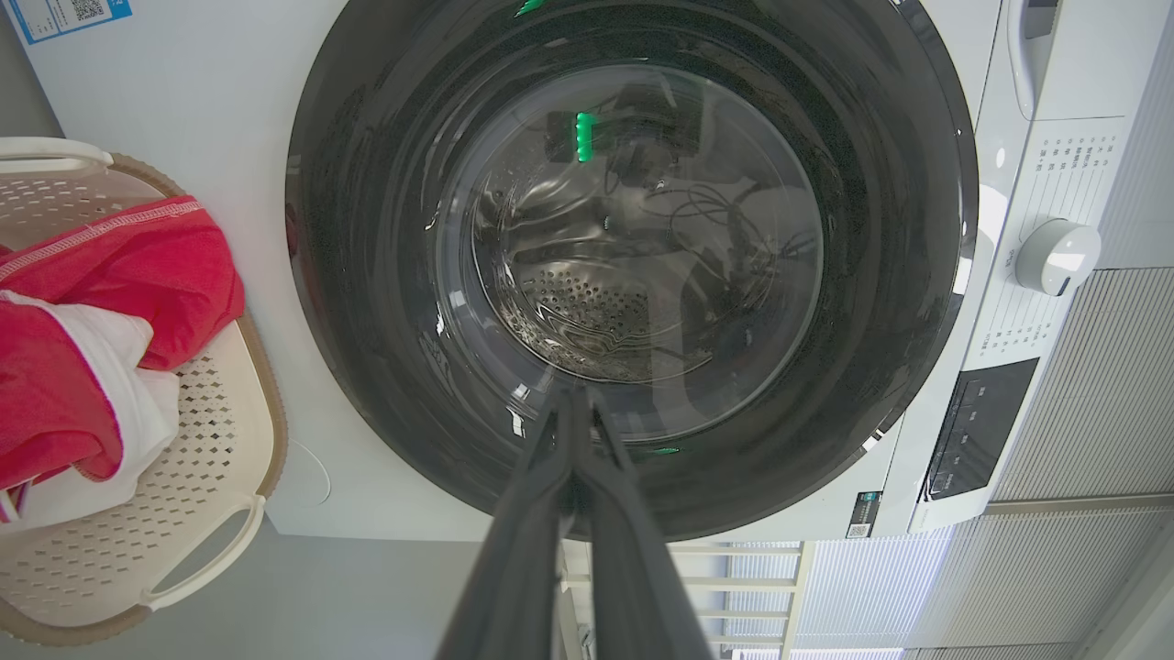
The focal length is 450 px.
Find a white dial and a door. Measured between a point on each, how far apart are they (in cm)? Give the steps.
White dial: at (1055, 257), depth ≈ 28.8 cm
Door: at (367, 276), depth ≈ 30.6 cm
Difference in the image plane ≈ 47.1 cm
Depth difference = 30.6 - 28.8 = 1.8 cm
Distance = √(difference in the image plane² + depth difference²) = √(47.1² + 1.8²) = 47.1 cm
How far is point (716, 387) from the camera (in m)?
0.36
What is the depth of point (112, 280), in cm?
28.2
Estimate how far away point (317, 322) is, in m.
0.32
